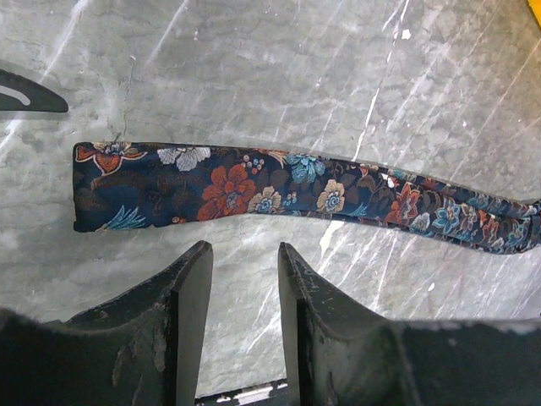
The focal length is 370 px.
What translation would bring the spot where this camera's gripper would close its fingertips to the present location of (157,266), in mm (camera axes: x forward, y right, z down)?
(34, -46, 14)

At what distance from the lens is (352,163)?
23.7 cm

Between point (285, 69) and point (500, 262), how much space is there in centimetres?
40.7

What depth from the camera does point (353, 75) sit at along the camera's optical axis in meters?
0.22

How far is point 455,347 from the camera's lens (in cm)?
3.2

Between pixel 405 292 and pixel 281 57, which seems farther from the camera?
pixel 405 292

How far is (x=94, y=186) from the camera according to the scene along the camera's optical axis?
0.15 metres

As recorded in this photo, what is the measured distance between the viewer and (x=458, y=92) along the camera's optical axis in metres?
0.28

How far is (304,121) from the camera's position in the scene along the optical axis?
0.680ft

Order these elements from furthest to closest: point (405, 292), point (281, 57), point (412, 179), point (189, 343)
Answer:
point (405, 292), point (412, 179), point (281, 57), point (189, 343)

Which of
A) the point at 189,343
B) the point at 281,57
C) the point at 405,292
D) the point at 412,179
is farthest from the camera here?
the point at 405,292

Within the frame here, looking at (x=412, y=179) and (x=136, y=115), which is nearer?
(x=136, y=115)

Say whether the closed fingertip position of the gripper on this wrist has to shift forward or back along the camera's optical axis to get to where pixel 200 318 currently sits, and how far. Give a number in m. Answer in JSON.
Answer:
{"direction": "back", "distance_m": 0.024}

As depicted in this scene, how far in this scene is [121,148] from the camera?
0.494 feet

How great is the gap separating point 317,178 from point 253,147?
0.05 metres

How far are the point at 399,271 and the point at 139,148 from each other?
0.826 feet

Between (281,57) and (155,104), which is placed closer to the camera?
(155,104)

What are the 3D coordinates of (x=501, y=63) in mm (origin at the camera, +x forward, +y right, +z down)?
(306, 191, -115)

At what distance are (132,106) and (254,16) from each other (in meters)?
0.07

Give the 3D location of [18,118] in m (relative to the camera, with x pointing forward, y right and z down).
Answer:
(0.130, -0.093, -0.031)

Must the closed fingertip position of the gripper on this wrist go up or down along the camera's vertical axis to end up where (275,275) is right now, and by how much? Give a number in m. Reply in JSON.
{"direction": "down", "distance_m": 0.028}

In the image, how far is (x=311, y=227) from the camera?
238 millimetres

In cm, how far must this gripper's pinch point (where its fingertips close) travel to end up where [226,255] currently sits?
6.0

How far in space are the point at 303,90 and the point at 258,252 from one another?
9.6 centimetres

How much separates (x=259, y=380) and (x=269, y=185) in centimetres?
15.1

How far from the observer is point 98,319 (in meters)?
0.07

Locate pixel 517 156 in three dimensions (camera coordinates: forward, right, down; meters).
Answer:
(0.383, 0.256, -0.048)
